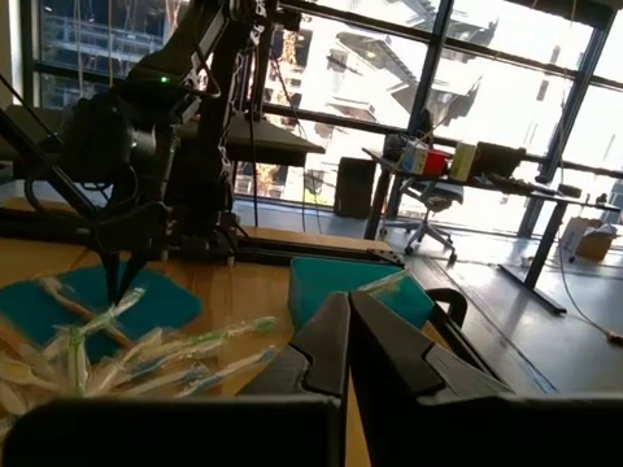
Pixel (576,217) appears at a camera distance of 390 cm.
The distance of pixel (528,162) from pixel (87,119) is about 424 cm.
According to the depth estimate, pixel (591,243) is 393 cm from the camera.
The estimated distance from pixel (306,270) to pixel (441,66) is 344 cm.
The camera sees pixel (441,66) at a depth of 352 cm.
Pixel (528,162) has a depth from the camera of 394 cm.
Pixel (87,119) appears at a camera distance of 39 cm.
